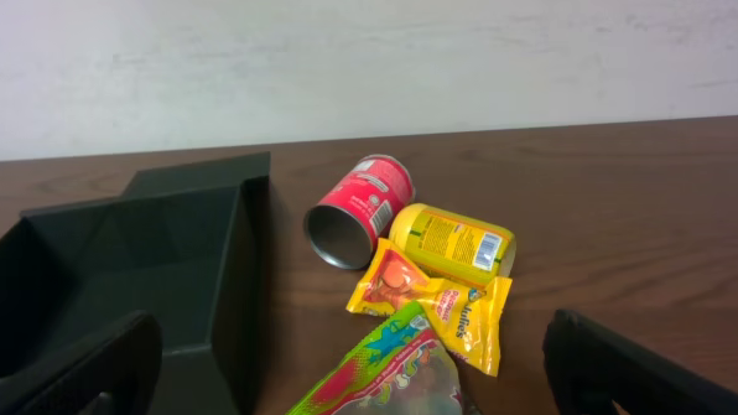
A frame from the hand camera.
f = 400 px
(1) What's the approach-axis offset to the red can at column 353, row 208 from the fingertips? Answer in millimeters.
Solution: roughly 230mm
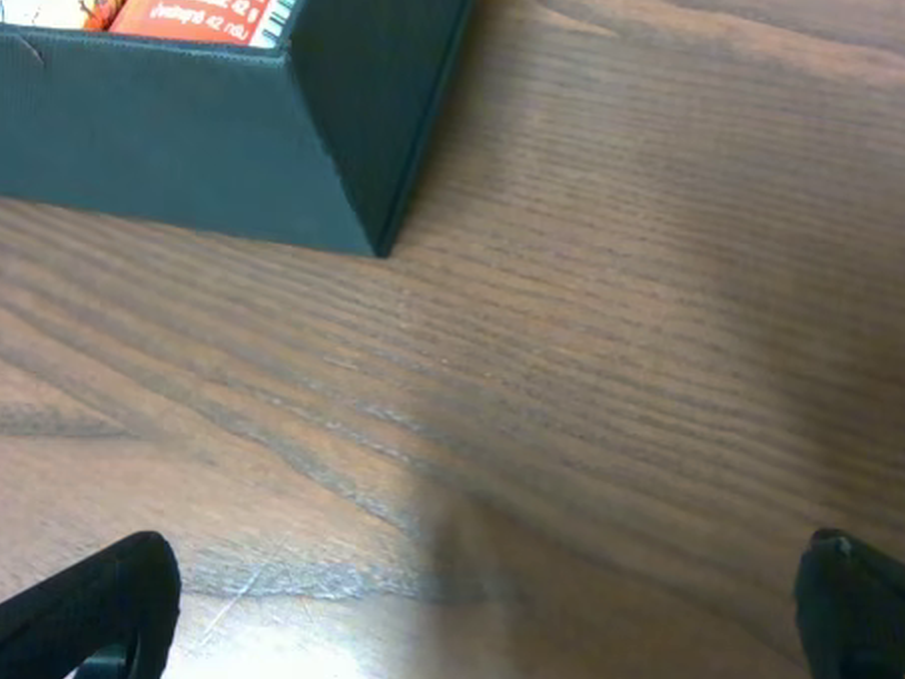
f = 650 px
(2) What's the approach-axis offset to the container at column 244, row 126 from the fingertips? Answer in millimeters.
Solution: roughly 83mm
